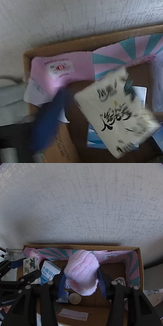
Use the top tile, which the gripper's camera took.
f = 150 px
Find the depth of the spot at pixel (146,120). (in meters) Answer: about 0.093 meters
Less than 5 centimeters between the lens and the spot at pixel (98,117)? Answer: no
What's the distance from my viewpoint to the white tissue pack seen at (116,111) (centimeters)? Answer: about 9.9 centimeters
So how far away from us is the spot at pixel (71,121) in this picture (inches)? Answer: about 8.4 inches
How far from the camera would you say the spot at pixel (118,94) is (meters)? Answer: about 0.100 meters
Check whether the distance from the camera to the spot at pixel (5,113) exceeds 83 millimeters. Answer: yes
